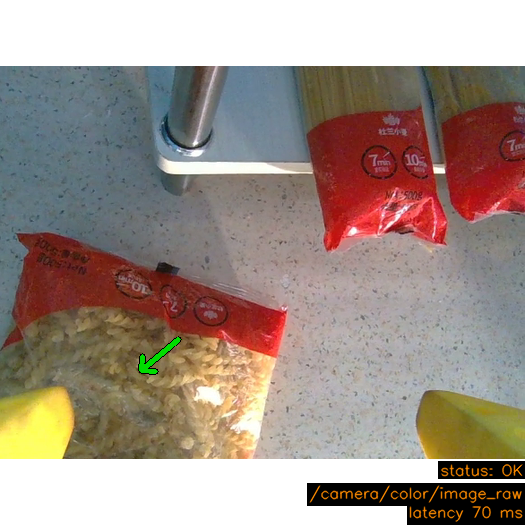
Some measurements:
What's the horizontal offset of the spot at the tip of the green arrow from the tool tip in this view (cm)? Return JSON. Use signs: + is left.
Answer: {"left_cm": 5.6}
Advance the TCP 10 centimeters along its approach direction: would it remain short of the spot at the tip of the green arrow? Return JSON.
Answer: {"answer": false}
